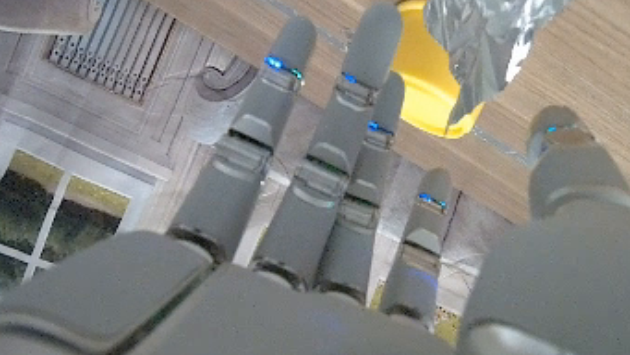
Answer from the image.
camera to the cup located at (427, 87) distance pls 233 millimeters
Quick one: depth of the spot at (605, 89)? 219 millimeters
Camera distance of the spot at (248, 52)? 566 millimeters
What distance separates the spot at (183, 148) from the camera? 635 millimeters
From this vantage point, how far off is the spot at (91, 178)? 629 millimeters
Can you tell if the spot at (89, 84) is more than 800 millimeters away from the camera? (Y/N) N
